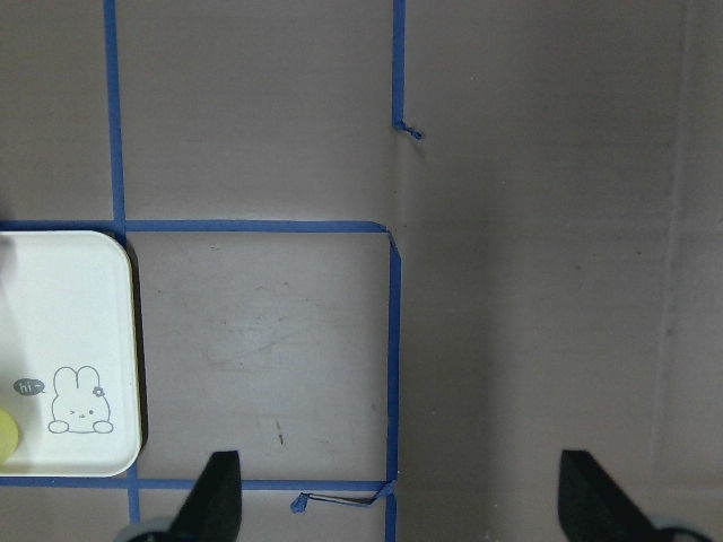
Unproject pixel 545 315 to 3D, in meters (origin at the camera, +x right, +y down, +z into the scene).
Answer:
(0.160, 0.038, 0.463)

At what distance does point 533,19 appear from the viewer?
1.416 feet

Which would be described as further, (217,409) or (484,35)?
(217,409)

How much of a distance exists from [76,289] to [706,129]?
0.56m

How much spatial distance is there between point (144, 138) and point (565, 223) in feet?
1.21

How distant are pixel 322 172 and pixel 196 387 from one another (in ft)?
0.74

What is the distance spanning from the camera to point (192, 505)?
11.5 cm

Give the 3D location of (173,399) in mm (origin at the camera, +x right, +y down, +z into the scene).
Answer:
(-173, 114, 476)

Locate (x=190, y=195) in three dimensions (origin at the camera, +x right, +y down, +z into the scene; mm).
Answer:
(-150, -67, 452)

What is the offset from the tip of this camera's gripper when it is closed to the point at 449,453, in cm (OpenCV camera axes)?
(6.5, 10.8, 32.0)

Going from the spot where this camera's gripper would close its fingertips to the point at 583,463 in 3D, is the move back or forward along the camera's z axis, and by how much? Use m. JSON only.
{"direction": "back", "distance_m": 0.025}

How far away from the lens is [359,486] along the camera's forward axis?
1.592ft

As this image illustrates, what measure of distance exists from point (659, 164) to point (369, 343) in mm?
293

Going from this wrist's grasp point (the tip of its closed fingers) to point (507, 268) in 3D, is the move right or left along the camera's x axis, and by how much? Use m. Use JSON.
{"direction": "right", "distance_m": 0.113}

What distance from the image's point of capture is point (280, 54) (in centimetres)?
43.6

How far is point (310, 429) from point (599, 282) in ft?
0.95

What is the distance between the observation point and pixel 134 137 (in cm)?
44.6

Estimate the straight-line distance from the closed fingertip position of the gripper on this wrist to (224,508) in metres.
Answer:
0.06

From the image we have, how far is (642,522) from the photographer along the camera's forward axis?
0.366 feet

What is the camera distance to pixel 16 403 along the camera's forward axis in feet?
1.56

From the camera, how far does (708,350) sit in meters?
0.47

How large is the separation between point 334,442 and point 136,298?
0.722 feet

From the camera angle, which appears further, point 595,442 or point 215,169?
point 595,442

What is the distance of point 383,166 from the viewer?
1.469ft
